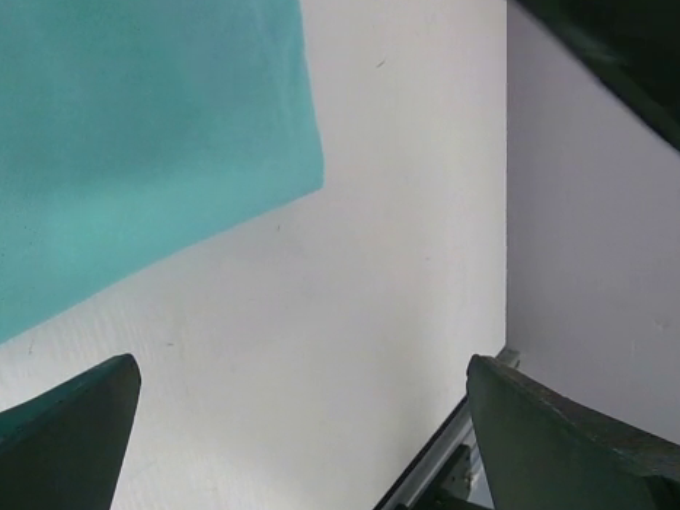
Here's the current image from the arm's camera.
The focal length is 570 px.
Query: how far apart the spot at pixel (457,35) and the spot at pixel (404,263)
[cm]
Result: Roughly 21.8cm.
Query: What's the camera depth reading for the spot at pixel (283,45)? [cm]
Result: Approximately 30.5cm.
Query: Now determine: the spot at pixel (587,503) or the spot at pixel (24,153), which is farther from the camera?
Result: The spot at pixel (24,153) is farther.
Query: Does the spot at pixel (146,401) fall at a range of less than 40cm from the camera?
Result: Yes.
